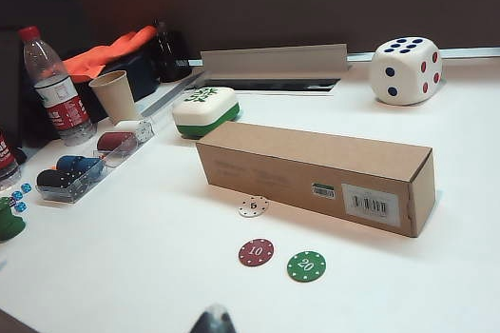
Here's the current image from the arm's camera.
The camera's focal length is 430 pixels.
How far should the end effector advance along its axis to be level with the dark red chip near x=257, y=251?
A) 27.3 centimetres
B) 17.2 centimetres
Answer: A
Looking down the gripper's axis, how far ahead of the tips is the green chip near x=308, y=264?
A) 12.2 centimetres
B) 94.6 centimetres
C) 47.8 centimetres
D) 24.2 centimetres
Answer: D
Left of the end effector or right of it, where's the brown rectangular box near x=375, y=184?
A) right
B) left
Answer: A
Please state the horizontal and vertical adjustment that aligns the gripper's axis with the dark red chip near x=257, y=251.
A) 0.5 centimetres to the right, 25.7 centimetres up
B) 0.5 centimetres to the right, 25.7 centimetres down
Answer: B
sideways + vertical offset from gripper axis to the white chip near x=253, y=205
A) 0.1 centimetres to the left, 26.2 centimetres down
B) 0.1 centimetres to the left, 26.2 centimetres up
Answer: A
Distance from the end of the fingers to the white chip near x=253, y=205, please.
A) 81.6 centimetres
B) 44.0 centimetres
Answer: B
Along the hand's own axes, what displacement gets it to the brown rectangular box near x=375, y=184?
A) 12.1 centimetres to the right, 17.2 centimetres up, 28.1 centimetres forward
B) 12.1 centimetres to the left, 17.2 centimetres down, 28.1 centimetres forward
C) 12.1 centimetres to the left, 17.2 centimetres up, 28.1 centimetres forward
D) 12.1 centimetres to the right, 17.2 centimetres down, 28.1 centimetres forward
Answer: D
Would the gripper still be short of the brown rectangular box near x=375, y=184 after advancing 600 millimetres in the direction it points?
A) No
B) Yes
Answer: A
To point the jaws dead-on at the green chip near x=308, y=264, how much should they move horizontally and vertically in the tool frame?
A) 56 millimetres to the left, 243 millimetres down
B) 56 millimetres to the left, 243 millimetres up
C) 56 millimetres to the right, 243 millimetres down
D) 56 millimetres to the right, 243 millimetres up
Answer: C
